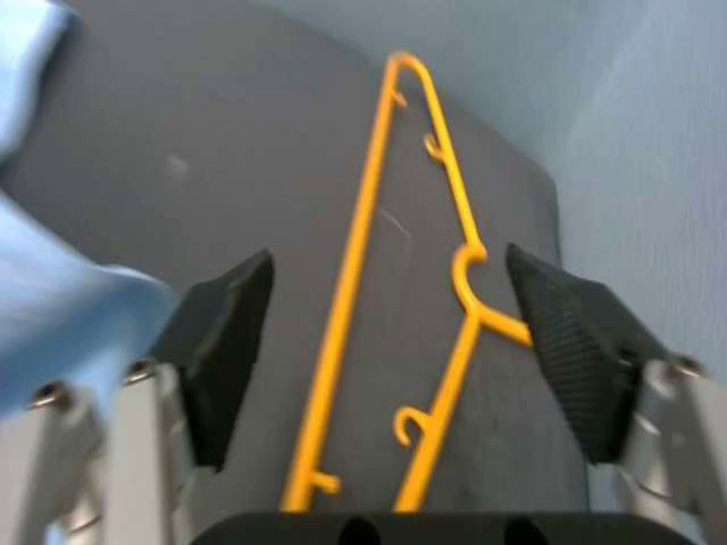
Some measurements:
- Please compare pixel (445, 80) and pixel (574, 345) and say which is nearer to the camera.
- Comparing pixel (445, 80) and pixel (574, 345), the smaller distance from the camera belongs to pixel (574, 345).
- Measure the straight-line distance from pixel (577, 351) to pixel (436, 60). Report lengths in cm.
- The Euclidean distance from pixel (577, 351) to pixel (436, 60) measures 40.9 centimetres.
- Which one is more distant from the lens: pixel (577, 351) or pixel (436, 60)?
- Between pixel (577, 351) and pixel (436, 60), the object deeper in the scene is pixel (436, 60).
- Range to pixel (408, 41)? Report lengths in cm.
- By my estimate, pixel (408, 41) is 44.1 centimetres from the camera.
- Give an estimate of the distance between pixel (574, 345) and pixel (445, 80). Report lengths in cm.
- From pixel (574, 345) to pixel (445, 80) it is 41.1 centimetres.
